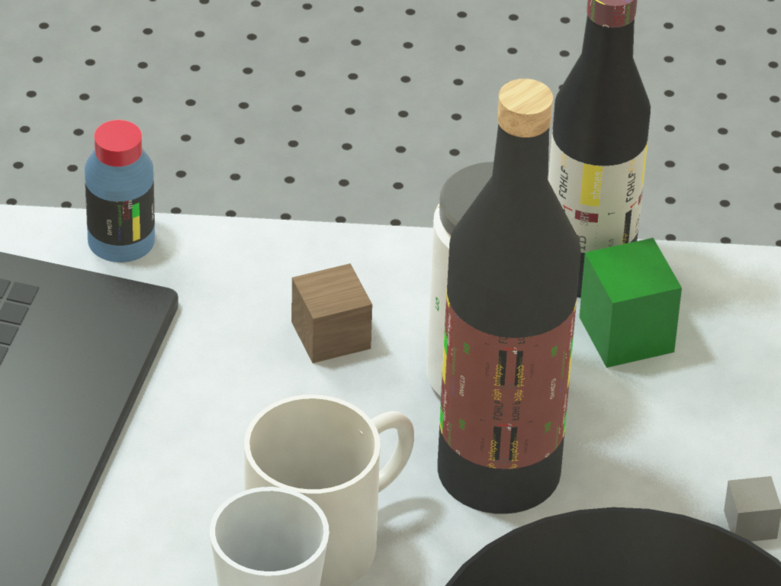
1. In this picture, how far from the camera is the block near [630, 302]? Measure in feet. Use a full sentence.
In camera coordinates, the block near [630, 302] has a depth of 7.4 ft.
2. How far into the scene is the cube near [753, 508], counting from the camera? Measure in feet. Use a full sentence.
From the lens, the cube near [753, 508] is about 7.1 ft away.
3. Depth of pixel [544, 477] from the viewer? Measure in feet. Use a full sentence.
Pixel [544, 477] is at a depth of 7.2 ft.
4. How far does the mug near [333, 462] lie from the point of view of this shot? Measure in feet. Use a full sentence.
The mug near [333, 462] appears at a camera distance of 7.1 ft.
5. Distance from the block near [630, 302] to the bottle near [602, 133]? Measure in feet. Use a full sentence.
The vector from the bottle near [602, 133] to the block near [630, 302] has a length of 0.4 ft.
